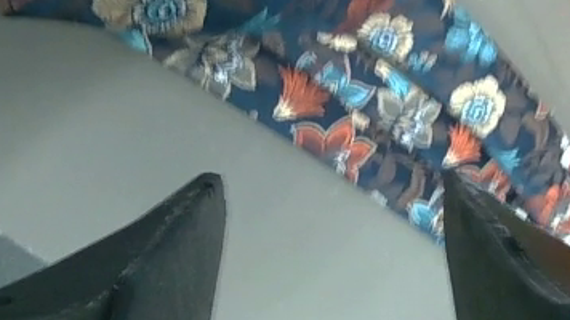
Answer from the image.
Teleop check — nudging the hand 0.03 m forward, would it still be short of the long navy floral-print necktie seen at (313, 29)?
yes
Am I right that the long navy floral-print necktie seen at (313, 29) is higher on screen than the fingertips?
yes
